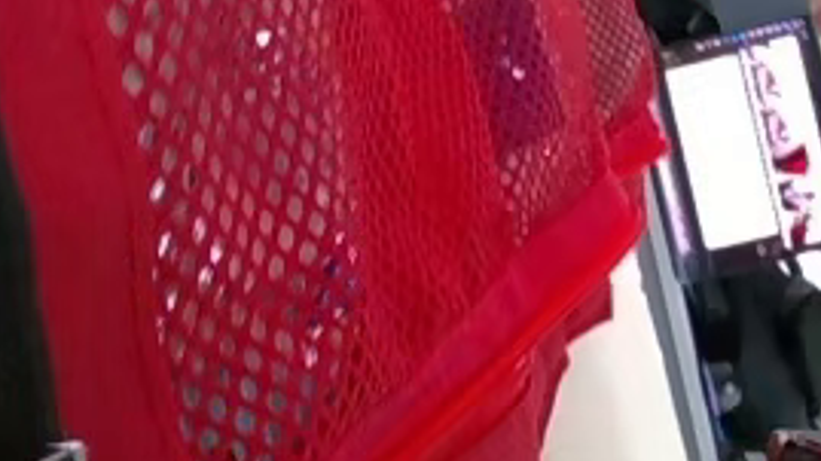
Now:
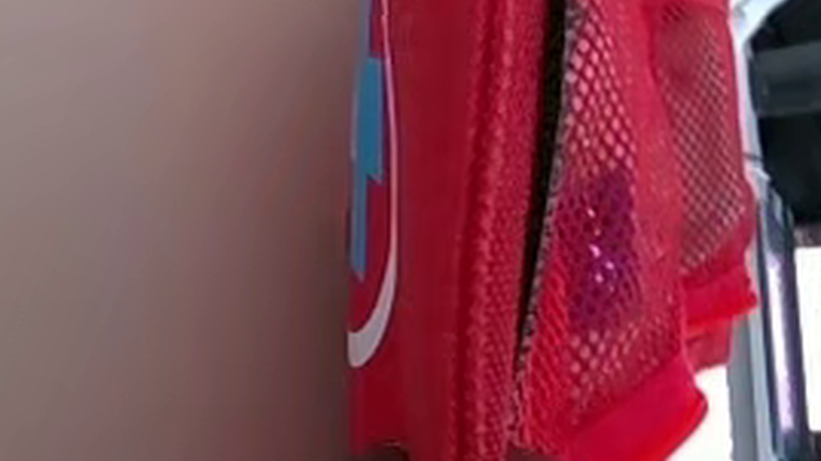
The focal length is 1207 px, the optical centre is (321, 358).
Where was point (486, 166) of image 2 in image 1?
moved
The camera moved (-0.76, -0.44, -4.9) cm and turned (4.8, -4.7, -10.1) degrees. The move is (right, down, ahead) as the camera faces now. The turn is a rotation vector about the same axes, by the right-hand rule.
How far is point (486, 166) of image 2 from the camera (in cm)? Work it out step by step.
Same point in image 1: it moved, so can't triangulate
Depth by eye ≈ 7.4 cm
